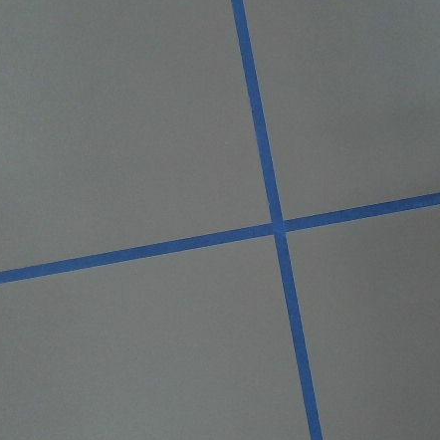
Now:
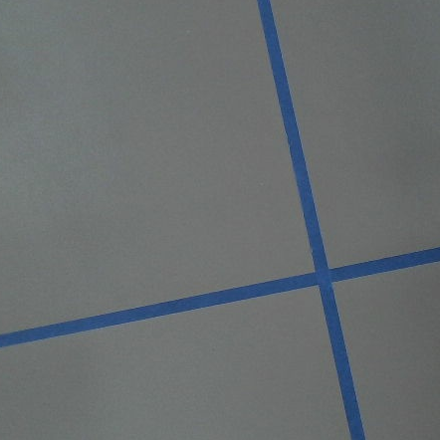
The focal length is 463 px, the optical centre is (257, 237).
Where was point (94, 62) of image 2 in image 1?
[68, 20]
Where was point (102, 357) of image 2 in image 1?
[76, 297]
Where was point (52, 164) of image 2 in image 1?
[27, 116]
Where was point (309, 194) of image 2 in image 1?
[268, 154]
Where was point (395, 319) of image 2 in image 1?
[338, 264]
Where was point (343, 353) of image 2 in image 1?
[293, 293]
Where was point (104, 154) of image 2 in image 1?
[78, 109]
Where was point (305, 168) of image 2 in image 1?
[265, 131]
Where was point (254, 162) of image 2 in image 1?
[219, 123]
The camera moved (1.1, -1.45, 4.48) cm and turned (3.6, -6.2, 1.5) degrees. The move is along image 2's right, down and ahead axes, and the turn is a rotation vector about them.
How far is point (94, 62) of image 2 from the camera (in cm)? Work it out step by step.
In image 1: (68, 20)
Lens distortion: small
Corrected for the turn = (68, 20) rotated by (-3.6, 6.2, -1.5) degrees = (123, 66)
Shift in x = 123 − 94 = 29 px
Pixels from centre = 123 − 257 = -134 px
Depth = (focal length × move right − pixels from centre × move ahead) / shift = (463 × 1.1 − (-134) × 4.48) / 29 = (509.3 − (-600.32)) / 29 = 1109.62 / 29 = 38.3 cm
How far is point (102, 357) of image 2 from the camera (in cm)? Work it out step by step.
In image 1: (76, 297)
Lens distortion: small
Corrected for the turn = (76, 297) rotated by (-3.6, 6.2, -1.5) degrees = (132, 328)
Shift in x = 132 − 102 = 30 px
Pixels from centre = 132 − 257 = -125 px
Depth = (focal length × move right − pixels from centre × move ahead) / shift = (463 × 1.1 − (-125) × 4.48) / 30 = (509.3 − (-560)) / 30 = 1069.3 / 30 = 35.6 cm
